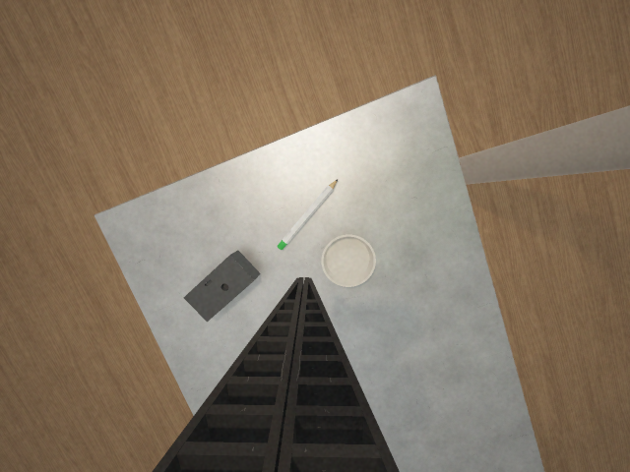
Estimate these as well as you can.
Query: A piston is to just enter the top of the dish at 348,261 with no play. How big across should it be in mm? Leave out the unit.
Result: 69
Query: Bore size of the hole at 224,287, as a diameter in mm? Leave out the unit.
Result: 11
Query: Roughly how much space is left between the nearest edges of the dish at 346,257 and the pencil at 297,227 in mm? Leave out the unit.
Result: 43
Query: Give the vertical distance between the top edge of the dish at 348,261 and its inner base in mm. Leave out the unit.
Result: 13
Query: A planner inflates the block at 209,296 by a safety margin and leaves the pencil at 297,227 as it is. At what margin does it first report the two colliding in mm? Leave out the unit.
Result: 49
